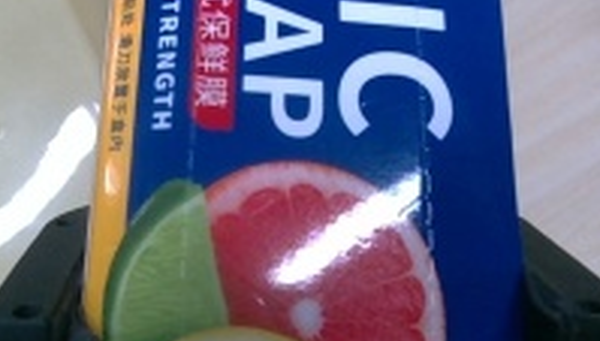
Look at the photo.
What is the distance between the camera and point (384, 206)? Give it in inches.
3.3 in.

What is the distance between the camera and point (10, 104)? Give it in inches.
13.5 in.

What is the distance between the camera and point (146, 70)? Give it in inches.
3.3 in.

